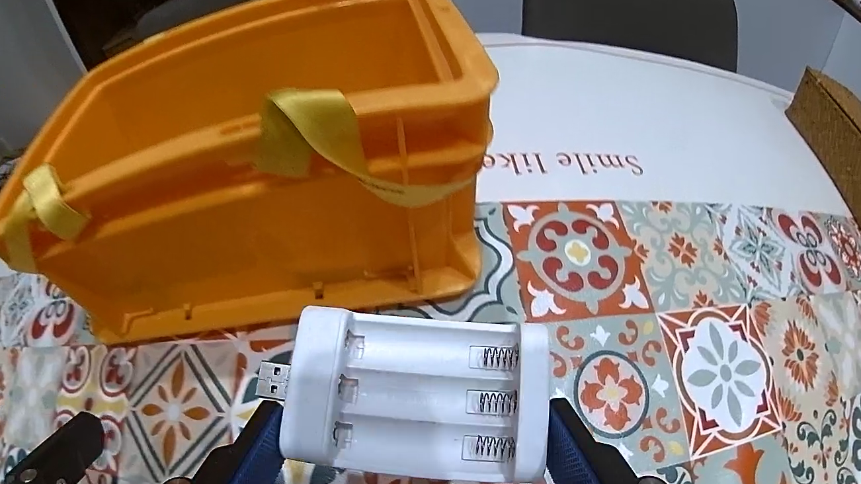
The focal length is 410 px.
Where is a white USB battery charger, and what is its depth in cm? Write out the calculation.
Location: (418, 394)
Edge pixels: (397, 476), (411, 317)
Size in the image = sqrt((411 - 397)^2 + (476 - 317)^2) = 160 px
Real size ≈ 4.7 cm
Distance from the camera = focal length * real size / size in the image = 410 * 4.7 / 160 = 12.0 cm
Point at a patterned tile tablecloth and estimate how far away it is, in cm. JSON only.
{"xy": [705, 308], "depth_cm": 23.8}
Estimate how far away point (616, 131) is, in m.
0.333
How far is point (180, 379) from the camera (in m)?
0.240
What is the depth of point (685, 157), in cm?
31.4
